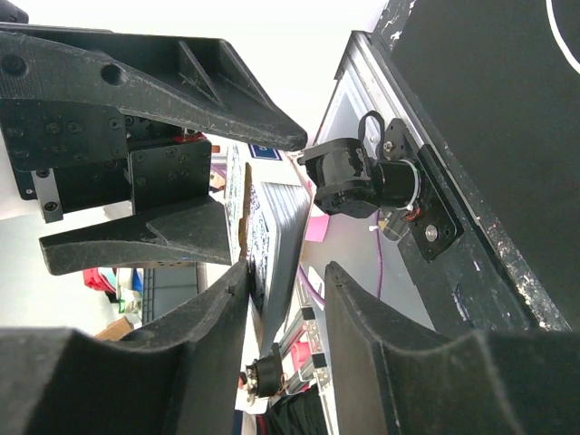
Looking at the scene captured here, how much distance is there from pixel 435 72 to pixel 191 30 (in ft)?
1.24

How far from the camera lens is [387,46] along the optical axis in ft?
1.71

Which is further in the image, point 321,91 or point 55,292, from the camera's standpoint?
point 55,292

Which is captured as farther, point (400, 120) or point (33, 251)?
point (33, 251)

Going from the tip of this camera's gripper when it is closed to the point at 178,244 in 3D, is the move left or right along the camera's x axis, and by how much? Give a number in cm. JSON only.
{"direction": "left", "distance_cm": 5.8}

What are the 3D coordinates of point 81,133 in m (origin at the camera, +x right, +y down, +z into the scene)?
(-0.099, -0.041, 0.166)

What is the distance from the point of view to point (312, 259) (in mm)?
830

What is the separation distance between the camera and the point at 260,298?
0.13m

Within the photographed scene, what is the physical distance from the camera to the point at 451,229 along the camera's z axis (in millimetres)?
401

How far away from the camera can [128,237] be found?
0.19m

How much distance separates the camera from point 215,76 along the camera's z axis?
17.8cm

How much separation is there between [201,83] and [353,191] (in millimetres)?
258

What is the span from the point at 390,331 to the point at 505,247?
323 millimetres

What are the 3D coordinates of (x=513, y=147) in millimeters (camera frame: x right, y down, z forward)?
(208, -69, 328)

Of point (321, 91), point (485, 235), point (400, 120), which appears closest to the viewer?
point (485, 235)

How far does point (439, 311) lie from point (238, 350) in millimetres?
376

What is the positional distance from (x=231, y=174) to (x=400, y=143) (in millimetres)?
372

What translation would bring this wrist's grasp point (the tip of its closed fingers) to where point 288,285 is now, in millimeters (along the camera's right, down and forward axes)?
(1, 2, -26)

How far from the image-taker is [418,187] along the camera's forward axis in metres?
0.44

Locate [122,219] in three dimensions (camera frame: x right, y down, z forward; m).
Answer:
(-0.094, -0.001, 0.199)

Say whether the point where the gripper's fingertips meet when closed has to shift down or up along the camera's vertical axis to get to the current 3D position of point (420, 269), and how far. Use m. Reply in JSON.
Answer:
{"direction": "down", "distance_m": 0.043}

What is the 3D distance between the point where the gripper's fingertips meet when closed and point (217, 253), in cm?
5.5

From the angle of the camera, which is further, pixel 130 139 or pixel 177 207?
pixel 177 207

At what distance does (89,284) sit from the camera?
235.2 cm

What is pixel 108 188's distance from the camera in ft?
0.66

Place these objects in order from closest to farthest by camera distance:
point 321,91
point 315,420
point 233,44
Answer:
point 233,44 < point 321,91 < point 315,420

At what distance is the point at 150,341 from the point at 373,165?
0.40 m
